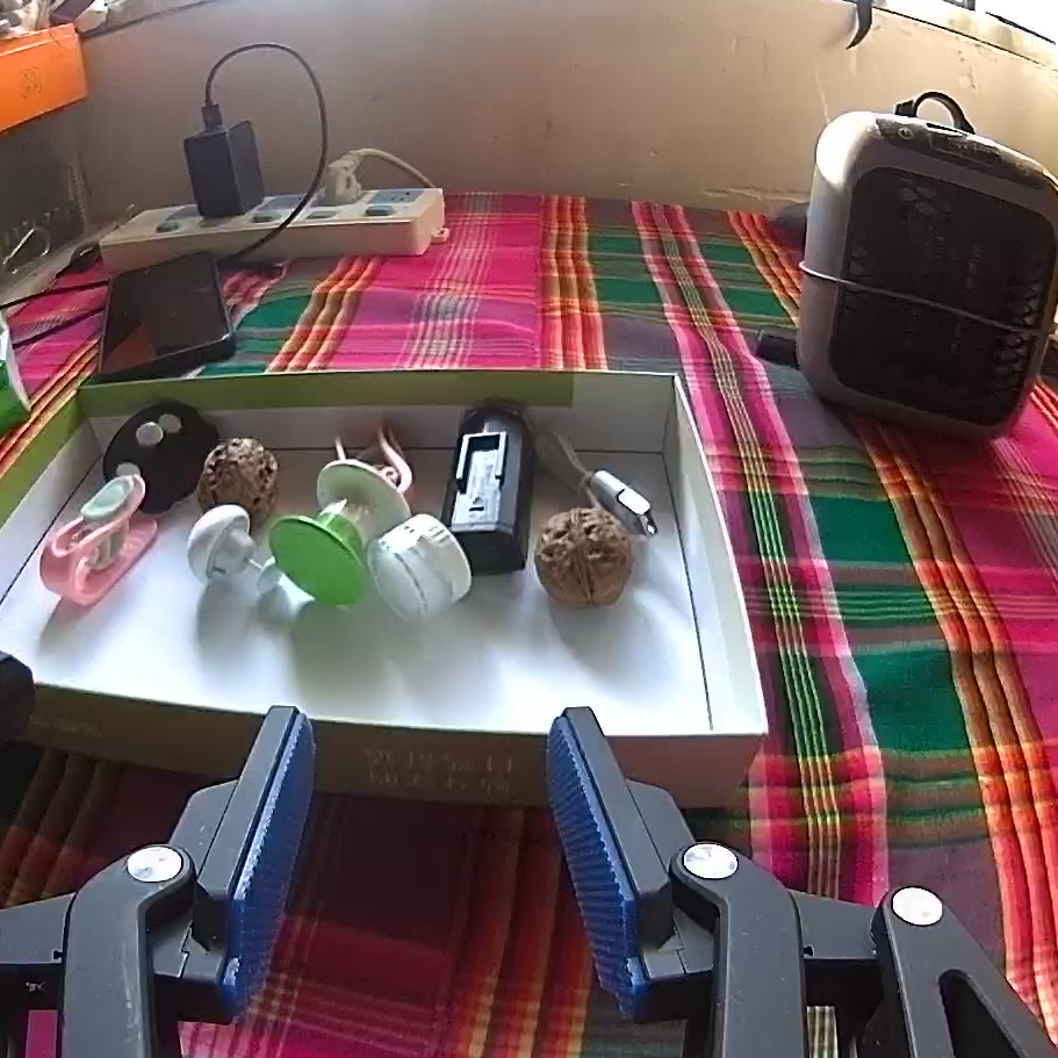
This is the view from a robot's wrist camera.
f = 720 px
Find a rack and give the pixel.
I don't see the rack anywhere in the frame.
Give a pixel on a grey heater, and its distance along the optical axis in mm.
(x=935, y=280), 215 mm
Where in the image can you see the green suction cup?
(x=319, y=559)
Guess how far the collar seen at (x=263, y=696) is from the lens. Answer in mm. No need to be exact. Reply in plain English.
I don't see any collar in this image.
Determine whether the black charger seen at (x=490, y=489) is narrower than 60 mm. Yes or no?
yes
